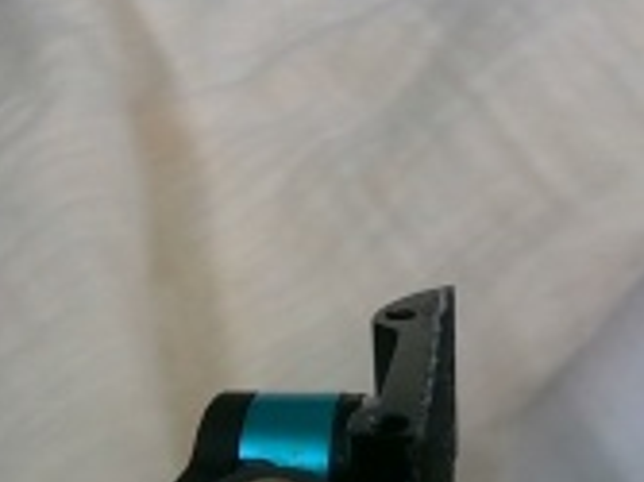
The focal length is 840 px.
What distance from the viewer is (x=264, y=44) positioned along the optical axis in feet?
0.740

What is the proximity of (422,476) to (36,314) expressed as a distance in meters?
0.135

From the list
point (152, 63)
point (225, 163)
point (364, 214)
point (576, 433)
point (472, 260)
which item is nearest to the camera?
point (576, 433)

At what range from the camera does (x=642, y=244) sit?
141 millimetres

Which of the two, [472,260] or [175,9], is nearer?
[472,260]

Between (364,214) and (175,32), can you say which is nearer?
(364,214)

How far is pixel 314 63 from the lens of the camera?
21.5 cm

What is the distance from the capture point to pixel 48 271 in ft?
0.641

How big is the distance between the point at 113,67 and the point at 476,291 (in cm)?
12.8

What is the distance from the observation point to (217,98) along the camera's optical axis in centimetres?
21.7

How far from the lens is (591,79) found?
0.499ft

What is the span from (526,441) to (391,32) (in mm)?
114

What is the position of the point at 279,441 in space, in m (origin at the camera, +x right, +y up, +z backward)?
(-0.004, -0.019, -0.079)

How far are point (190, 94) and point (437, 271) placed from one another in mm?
91

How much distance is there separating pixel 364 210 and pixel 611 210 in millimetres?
55

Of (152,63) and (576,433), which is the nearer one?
(576,433)

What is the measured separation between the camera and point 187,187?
0.200 m

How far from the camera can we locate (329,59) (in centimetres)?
21.5

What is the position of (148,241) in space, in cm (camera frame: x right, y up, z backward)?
(-3.6, -0.1, -19.3)

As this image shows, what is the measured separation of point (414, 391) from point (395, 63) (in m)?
0.139

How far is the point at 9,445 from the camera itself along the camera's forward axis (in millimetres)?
169

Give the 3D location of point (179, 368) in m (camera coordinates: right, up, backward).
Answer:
(-0.027, -0.025, -0.169)

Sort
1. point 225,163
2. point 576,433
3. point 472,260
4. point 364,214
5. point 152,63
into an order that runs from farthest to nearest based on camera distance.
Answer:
point 152,63, point 225,163, point 364,214, point 472,260, point 576,433
